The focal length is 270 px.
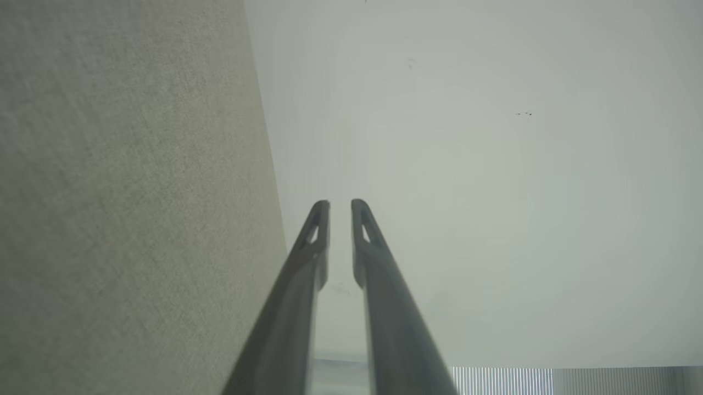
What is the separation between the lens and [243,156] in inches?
11.66

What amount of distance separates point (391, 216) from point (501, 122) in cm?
33.7

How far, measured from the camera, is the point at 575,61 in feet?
1.663

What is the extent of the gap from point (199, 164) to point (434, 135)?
1.665 ft

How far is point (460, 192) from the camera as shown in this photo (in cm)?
66.6

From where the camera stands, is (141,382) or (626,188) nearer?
(141,382)

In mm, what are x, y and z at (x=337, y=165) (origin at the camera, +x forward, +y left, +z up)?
(652, 28, 57)

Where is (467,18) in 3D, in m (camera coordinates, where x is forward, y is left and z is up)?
(0.479, -0.215, 0.311)

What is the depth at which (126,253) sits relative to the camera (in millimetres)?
152

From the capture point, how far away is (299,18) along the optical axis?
486mm

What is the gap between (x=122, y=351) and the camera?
0.500 ft

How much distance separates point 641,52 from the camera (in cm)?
48.9

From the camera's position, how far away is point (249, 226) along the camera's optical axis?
31.3cm

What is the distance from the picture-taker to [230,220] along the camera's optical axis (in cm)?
26.9

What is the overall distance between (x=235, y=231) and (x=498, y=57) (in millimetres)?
558

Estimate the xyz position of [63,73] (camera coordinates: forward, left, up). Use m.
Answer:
(0.114, 0.129, 0.053)

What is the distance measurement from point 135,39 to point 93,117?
0.183 ft

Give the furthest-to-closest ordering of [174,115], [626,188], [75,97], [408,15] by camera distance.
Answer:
[626,188] > [408,15] > [174,115] > [75,97]

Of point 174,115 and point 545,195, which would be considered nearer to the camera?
point 174,115

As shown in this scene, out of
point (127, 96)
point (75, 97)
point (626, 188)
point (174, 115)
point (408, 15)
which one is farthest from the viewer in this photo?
point (626, 188)

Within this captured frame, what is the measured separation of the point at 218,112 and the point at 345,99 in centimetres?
36.0

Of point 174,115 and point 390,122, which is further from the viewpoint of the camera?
point 390,122

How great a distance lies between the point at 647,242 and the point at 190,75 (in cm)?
103.3
